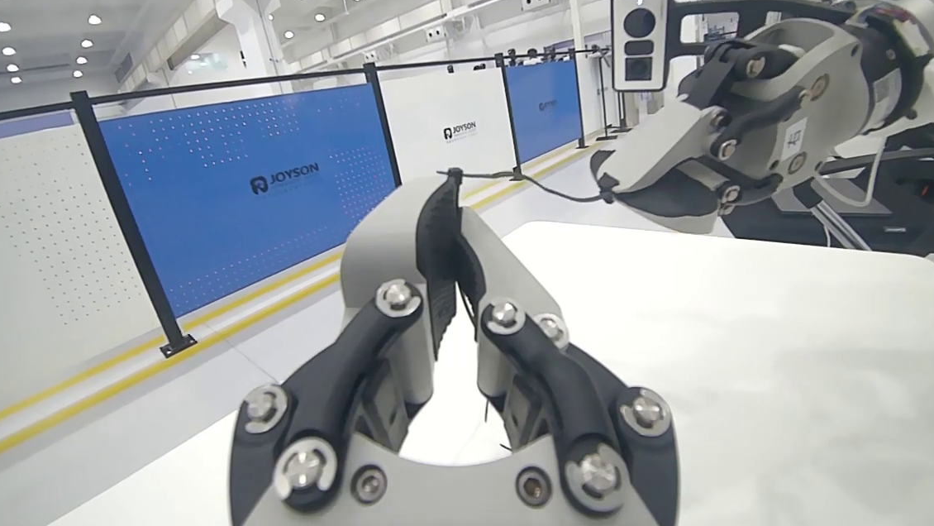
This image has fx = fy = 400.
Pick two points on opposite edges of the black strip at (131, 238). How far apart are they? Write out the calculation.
Real size ≈ 118.1 cm
Edge pixels: (71, 98), (180, 351)
Size in pixels = √((180 − 71)² + (351 − 98)²) = 275 px
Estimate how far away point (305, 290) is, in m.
2.20
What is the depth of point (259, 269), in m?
2.12
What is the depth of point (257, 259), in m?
2.12
